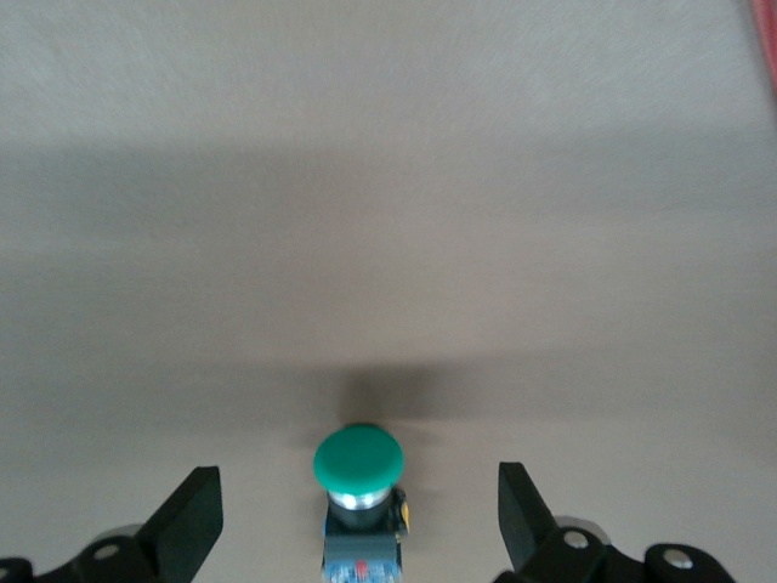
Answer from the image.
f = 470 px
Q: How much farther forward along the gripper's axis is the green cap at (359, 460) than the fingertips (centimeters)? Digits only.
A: 3.7
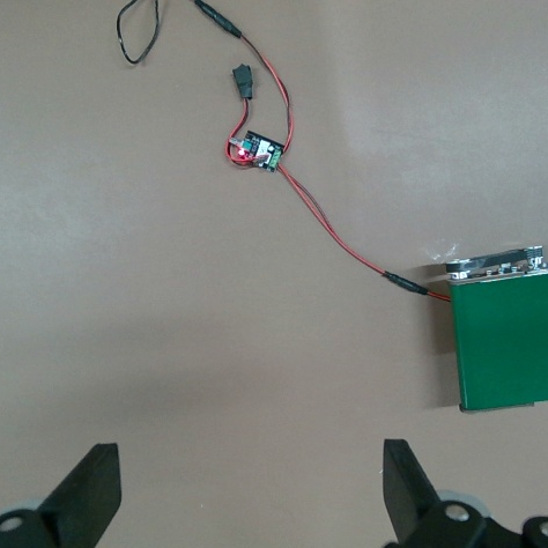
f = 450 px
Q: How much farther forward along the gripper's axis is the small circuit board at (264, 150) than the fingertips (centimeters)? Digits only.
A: 39.6
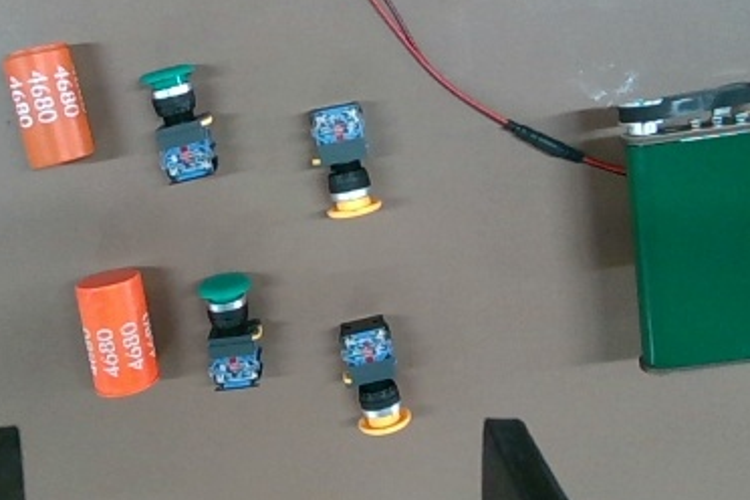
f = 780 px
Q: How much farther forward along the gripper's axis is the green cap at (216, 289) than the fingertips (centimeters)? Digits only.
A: 38.1
